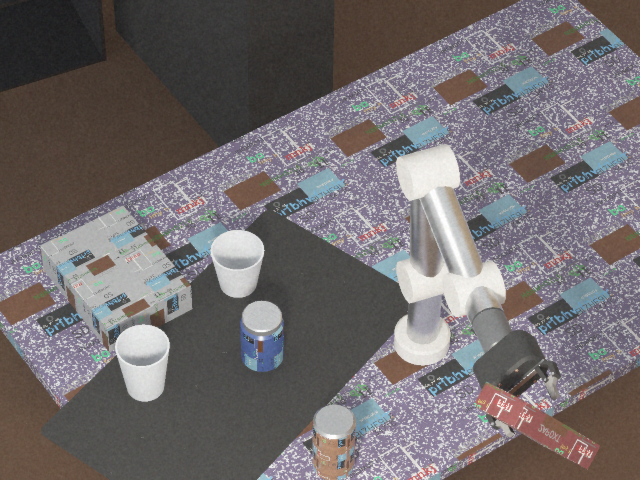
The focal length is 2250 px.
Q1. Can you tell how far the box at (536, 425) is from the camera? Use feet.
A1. 10.4 feet

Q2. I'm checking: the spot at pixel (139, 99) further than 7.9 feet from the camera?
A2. yes

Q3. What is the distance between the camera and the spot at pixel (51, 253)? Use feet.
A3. 12.3 feet

